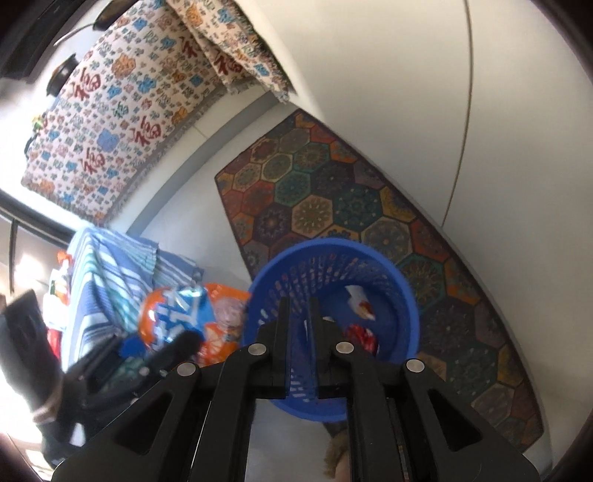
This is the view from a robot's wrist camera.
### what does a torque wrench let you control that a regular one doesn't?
How tightly a fastener is turned

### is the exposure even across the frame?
No, the left edge is blown out in places while the area around the basket is fairly dim.

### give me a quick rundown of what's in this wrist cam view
A black gripper is in the foreground, with a shiny orange and blue packet by its left side and a round blue plastic basket beyond it holding some small white and red items. The basket sits partly on a mat with a colorful hexagon pattern, next to a plain pale panel on the right. A floral cloth with red lettering and a blue striped cloth are on the left.

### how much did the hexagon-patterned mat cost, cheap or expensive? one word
Unknown

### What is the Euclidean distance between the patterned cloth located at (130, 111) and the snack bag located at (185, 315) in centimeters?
89.0 cm

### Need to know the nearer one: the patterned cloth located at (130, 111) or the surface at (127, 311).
the surface at (127, 311)

